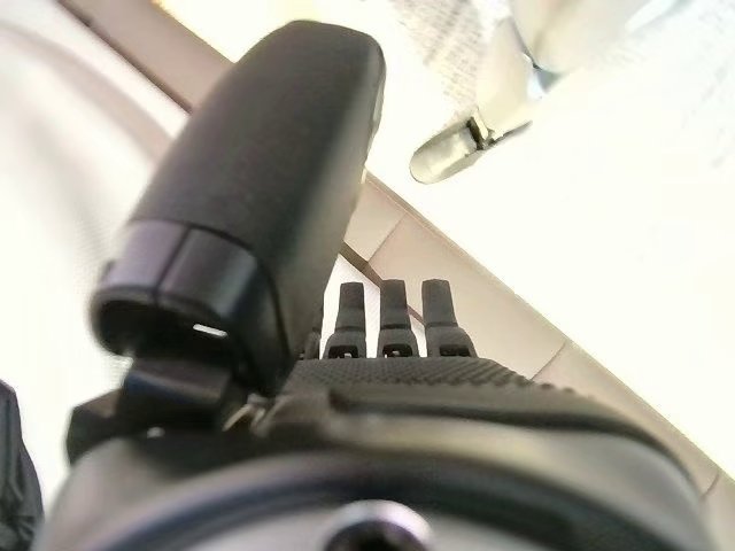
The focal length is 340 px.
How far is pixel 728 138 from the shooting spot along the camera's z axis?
0.498 metres

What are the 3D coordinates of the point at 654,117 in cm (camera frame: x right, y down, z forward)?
(47.1, -23.5, 51.5)

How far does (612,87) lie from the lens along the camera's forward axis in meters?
0.517

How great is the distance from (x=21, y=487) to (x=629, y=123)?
83.5cm

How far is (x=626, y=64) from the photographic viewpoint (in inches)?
19.88

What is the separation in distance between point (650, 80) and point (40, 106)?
30.33 inches

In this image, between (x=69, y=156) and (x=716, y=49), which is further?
(x=716, y=49)

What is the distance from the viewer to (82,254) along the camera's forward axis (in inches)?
10.94

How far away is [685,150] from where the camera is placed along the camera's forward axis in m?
0.516

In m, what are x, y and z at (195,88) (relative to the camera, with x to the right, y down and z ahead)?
(-0.183, -0.237, 0.445)

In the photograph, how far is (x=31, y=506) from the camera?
26.9 centimetres

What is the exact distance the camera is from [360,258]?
0.452 m

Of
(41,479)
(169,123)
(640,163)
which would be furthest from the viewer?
(640,163)

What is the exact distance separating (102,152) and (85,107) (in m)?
0.065

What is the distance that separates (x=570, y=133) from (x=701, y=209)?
234 mm

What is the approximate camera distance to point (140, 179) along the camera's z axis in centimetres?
31.8

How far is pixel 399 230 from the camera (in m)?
0.465

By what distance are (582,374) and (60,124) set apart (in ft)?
2.082

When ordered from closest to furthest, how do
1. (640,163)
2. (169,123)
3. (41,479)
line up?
(41,479)
(169,123)
(640,163)

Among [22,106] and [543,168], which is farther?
[543,168]

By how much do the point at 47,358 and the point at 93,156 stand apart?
17.8 centimetres

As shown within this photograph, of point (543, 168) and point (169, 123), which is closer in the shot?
point (169, 123)

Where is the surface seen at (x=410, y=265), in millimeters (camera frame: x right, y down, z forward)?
(94, -11, 454)
